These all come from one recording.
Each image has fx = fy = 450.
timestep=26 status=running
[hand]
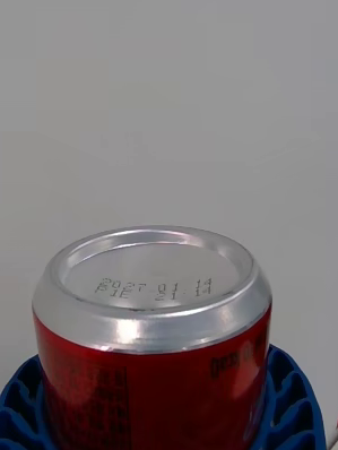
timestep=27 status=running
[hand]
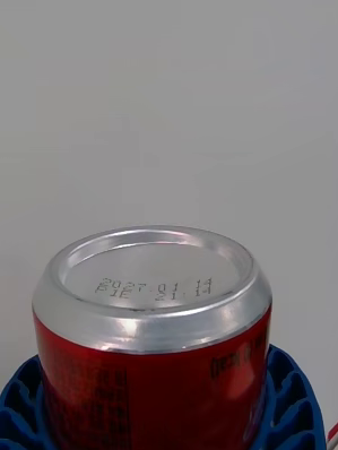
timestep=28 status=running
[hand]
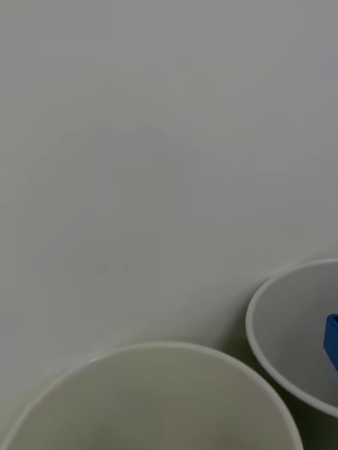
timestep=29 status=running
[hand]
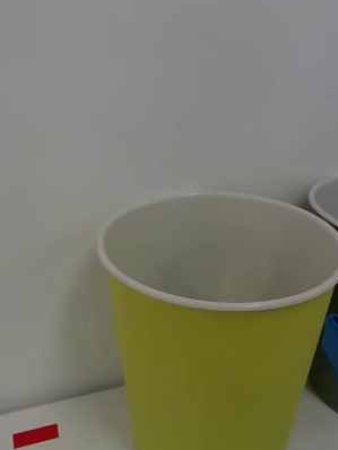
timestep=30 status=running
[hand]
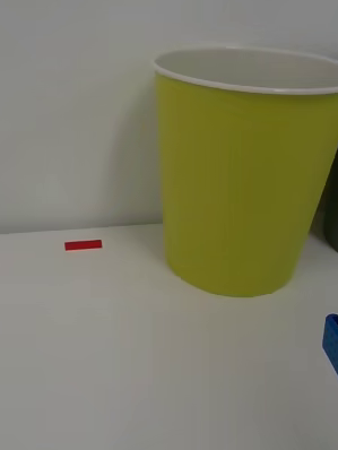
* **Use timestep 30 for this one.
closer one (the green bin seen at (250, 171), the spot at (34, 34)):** the green bin seen at (250, 171)
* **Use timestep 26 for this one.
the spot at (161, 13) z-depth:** 24.5 cm
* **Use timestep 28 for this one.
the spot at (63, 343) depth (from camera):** 35.5 cm
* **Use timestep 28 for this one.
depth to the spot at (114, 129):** 32.2 cm
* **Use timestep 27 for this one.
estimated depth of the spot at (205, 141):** 27.7 cm
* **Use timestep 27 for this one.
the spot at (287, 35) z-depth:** 30.9 cm
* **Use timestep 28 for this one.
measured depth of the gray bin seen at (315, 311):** 48.7 cm
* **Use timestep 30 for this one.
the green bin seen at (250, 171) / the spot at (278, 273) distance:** 13.9 cm
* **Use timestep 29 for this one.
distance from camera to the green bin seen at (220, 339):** 30.6 cm
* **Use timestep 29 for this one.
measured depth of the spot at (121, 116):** 40.6 cm
